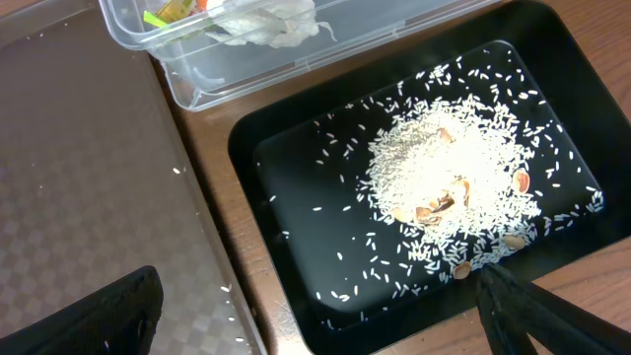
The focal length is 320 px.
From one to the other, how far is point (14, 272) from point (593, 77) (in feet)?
1.584

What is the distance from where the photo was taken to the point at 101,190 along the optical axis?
0.906 ft

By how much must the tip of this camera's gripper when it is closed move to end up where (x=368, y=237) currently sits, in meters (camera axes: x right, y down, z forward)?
(0.044, 0.014, 0.160)

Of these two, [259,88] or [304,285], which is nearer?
[304,285]

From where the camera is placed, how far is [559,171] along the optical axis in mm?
256

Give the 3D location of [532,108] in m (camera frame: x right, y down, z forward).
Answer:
(0.184, -0.056, 0.265)

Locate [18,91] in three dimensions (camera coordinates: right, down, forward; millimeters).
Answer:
(-276, -80, 297)

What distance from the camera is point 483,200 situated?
254mm

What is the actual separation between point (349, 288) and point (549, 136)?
0.206 metres

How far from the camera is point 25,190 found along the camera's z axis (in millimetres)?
280

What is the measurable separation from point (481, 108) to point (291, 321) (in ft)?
0.767

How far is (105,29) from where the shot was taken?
0.303 meters

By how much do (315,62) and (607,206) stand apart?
264 millimetres

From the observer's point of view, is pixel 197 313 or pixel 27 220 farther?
pixel 27 220

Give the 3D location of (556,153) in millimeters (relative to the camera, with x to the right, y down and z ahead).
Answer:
(199, -19, 258)

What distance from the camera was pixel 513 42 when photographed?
0.274m

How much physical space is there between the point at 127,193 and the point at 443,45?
0.294 meters

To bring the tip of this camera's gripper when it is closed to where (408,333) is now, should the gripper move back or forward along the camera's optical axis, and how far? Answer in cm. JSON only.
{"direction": "forward", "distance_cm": 11.9}

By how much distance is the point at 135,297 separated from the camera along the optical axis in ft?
0.282

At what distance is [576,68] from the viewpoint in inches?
9.42

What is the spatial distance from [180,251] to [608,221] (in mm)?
339

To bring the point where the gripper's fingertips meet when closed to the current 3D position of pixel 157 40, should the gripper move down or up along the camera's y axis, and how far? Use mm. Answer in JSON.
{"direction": "up", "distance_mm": 114}

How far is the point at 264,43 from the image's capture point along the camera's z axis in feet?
0.792

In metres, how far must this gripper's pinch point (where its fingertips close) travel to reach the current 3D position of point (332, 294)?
0.166
